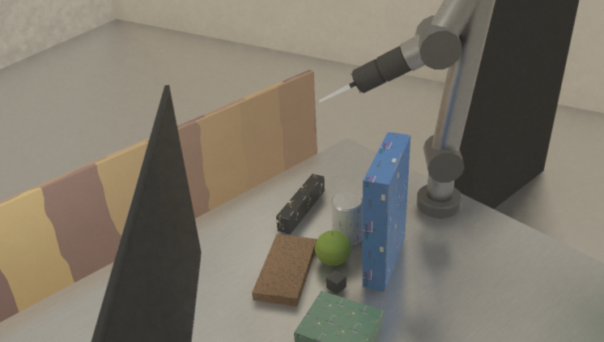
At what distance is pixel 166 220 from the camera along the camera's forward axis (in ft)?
2.866

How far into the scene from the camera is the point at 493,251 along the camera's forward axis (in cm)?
136.6

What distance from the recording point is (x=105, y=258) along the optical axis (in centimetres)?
157.1

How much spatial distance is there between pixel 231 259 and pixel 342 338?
37.1cm

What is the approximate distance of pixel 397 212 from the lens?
49.98 inches

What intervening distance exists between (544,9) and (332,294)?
5.020 feet

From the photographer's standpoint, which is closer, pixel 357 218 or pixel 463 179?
pixel 357 218

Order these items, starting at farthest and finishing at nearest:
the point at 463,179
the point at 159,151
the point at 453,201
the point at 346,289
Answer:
the point at 463,179 → the point at 453,201 → the point at 346,289 → the point at 159,151

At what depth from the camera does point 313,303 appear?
1207mm

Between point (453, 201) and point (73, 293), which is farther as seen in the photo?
point (453, 201)

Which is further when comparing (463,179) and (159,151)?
(463,179)

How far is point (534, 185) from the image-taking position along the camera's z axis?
2724 millimetres

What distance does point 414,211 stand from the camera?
1.505 m

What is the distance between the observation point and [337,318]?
1.170 metres

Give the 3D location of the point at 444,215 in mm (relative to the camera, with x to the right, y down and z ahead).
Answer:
(349, 110, 1466)

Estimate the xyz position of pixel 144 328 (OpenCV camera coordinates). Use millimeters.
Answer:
(-183, 183, 701)

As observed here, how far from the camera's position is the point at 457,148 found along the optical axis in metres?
1.394

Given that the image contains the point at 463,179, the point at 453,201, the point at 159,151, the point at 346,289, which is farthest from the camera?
the point at 463,179

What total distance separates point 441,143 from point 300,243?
0.398 m

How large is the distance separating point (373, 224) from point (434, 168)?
0.967ft

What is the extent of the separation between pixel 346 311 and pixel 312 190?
0.408m

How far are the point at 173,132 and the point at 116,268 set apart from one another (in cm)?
40.3

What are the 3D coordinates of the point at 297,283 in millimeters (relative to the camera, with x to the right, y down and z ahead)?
(-9, 239, 1279)
